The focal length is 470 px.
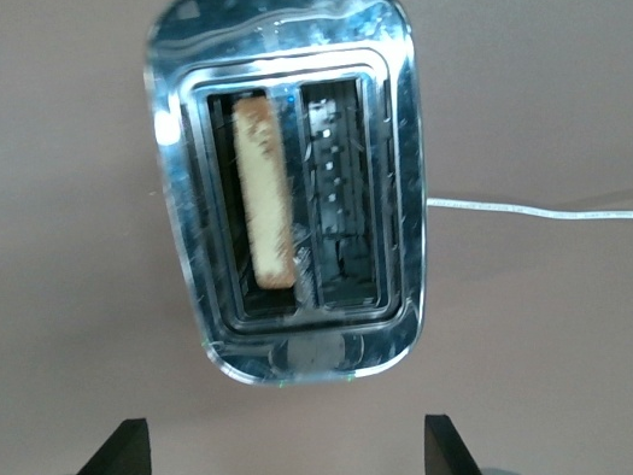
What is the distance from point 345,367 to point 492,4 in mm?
336

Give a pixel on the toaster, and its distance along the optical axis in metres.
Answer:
(400, 181), 0.278 metres

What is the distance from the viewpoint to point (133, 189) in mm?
457

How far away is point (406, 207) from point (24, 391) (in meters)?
0.493

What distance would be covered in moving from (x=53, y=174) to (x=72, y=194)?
0.025m

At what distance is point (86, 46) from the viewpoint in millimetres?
419

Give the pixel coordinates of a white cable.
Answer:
(557,215)

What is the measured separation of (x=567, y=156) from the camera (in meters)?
0.450

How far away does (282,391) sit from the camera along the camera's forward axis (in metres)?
0.526

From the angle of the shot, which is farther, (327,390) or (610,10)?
(327,390)

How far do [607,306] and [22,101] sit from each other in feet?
2.043

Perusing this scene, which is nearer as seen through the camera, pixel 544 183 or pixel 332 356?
pixel 332 356

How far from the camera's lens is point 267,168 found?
0.893 ft

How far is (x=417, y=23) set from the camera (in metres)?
0.416

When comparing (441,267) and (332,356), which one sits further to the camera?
(441,267)

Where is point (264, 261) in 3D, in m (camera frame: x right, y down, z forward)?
(-0.032, 0.015, 0.291)

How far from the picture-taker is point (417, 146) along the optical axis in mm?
272

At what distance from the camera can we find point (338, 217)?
0.298 metres

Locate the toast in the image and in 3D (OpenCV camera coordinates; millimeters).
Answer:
(265, 193), at (-30, -26, 277)

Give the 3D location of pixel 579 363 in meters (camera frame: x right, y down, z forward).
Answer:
(0.298, 0.143, 0.519)
